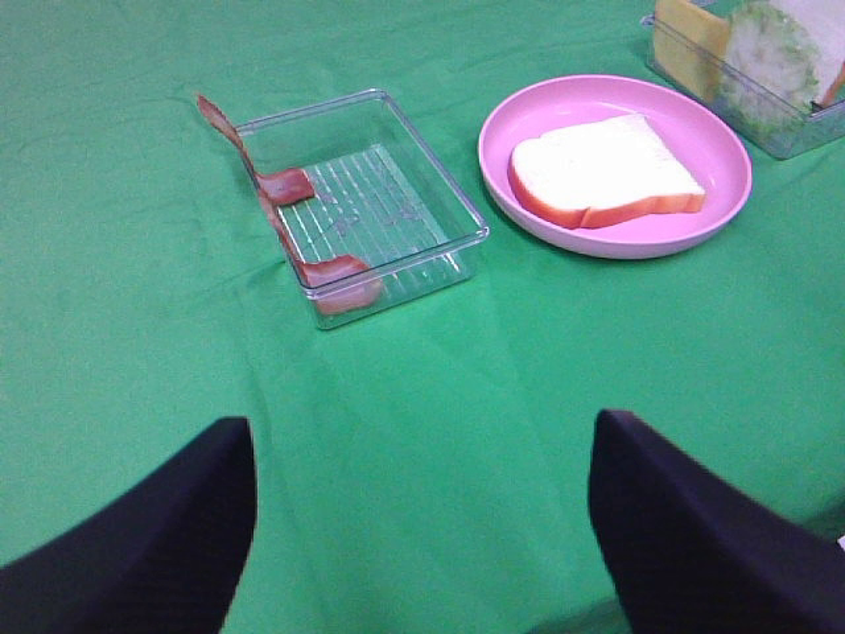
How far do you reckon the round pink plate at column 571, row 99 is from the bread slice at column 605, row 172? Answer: 4.4 inches
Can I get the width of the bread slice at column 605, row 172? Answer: 5.2 inches
